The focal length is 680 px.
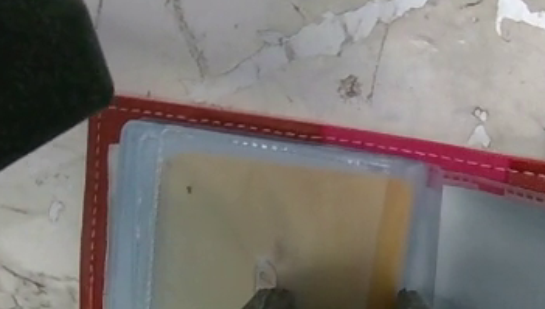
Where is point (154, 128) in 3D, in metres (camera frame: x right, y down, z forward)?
(-0.026, -0.006, 0.161)

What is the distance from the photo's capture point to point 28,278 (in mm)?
190

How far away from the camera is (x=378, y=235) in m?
0.143

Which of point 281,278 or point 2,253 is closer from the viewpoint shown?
point 281,278

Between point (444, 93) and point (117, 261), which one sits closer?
point (444, 93)

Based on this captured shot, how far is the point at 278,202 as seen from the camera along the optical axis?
14.9 centimetres

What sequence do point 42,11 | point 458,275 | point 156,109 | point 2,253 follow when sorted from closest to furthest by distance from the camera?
1. point 42,11
2. point 458,275
3. point 156,109
4. point 2,253

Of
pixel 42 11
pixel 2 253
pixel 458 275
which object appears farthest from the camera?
pixel 2 253

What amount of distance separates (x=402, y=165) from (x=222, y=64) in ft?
0.161

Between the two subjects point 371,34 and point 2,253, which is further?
point 2,253

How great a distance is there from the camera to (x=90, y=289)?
7.15 inches

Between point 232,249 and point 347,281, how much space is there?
27 millimetres

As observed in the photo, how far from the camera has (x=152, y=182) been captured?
0.522ft

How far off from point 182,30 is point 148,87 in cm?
1.6

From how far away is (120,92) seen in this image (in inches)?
6.81

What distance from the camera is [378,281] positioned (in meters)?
0.144

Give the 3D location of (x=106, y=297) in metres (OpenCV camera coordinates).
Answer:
(-0.041, 0.036, 0.175)

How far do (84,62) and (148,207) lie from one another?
0.098m

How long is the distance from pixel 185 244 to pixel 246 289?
17 millimetres

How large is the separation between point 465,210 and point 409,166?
1.5cm

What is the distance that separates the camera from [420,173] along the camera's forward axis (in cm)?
14.2

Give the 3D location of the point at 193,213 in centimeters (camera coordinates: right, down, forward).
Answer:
(-1.7, 1.4, 15.6)

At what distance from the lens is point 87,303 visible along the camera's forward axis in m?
0.183
